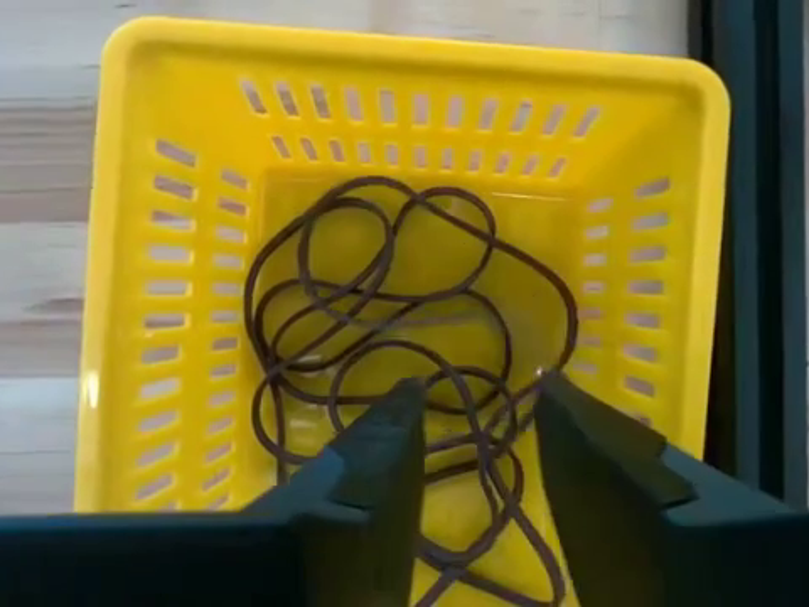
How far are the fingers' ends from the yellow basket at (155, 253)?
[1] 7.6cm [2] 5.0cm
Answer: [1] 7.6cm
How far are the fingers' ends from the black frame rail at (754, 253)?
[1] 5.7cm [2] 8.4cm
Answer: [2] 8.4cm
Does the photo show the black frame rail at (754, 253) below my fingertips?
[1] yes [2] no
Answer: [2] no
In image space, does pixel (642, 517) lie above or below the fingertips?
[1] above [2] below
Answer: [2] below
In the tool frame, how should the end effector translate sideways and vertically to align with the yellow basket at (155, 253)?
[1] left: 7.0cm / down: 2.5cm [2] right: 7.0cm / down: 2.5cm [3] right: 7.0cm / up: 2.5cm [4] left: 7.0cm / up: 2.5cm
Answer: [4] left: 7.0cm / up: 2.5cm
